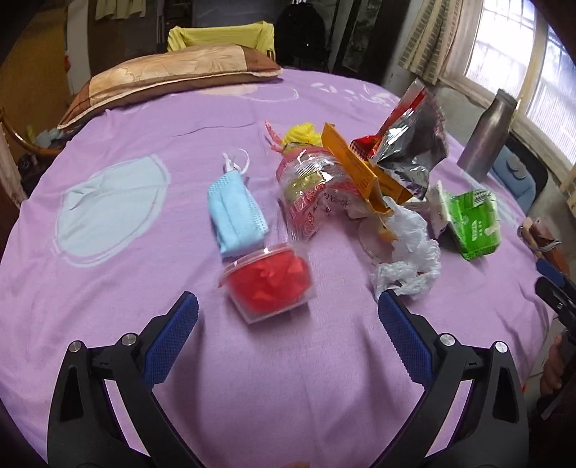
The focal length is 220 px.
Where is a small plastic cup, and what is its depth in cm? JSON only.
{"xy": [268, 286], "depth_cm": 10.3}
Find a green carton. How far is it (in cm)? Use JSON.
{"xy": [472, 223], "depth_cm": 19.0}
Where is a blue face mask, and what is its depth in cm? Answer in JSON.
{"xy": [236, 215], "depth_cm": 14.6}
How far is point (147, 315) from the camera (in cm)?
12.0
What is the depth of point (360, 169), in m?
0.151
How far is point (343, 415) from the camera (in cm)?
9.6
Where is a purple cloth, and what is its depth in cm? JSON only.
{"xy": [144, 201], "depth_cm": 18.2}
